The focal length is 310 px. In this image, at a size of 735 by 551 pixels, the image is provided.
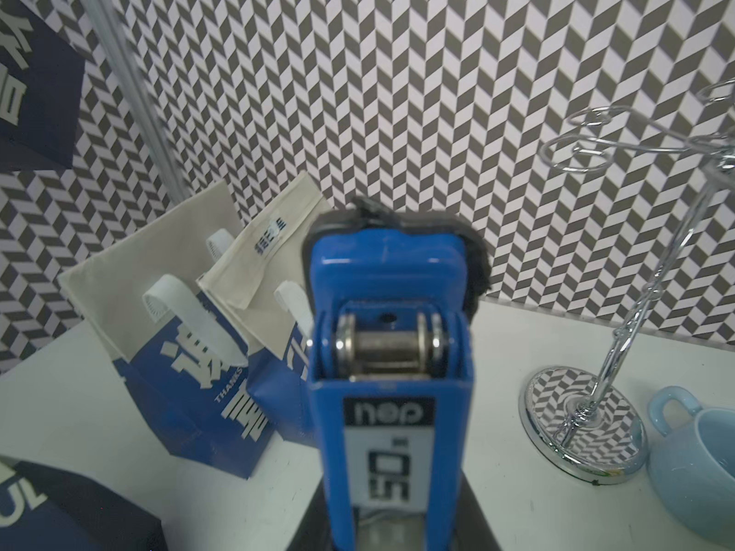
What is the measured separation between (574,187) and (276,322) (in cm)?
44.8

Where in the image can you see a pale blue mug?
[723,470]

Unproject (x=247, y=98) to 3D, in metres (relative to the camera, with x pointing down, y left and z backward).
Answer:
(-0.288, 0.209, -0.547)

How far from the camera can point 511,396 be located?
0.441m

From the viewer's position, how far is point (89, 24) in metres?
0.543

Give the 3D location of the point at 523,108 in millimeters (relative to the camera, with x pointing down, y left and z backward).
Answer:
(-210, -211, -422)

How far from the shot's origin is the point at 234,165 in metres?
0.633

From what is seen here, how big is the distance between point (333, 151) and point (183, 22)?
0.997ft

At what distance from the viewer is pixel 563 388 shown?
424mm

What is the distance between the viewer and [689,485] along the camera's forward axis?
0.296 metres

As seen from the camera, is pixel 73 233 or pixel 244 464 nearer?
pixel 244 464

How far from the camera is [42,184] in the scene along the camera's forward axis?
530 mm

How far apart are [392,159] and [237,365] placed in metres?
0.379

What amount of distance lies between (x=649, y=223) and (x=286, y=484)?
0.585m

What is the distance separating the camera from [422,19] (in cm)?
40.8

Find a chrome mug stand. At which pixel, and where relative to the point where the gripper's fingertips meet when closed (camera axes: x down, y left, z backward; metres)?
(579,419), offset (0.115, -0.260, -0.287)

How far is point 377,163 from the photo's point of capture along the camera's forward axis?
1.751 ft

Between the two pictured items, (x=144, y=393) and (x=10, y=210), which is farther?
(x=10, y=210)

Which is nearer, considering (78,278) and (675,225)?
(78,278)
